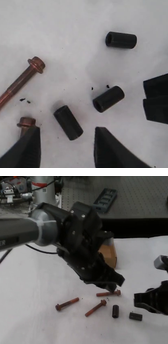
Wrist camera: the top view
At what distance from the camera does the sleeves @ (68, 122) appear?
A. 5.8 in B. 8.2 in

B.

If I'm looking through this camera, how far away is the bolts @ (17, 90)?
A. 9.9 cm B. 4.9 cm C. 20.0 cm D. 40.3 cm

C.

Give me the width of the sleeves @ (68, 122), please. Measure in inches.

0.7 in

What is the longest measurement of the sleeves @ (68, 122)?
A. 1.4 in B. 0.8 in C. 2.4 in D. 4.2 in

A.

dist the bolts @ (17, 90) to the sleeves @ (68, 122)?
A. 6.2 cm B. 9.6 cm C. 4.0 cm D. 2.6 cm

A.

